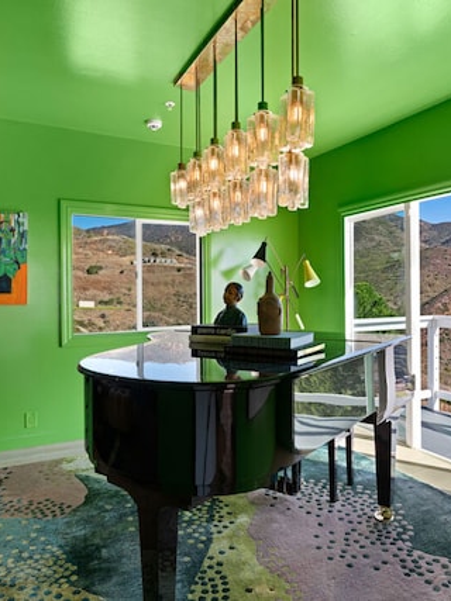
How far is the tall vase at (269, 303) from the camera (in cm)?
199.6
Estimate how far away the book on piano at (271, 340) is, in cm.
191.7
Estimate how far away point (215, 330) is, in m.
2.342
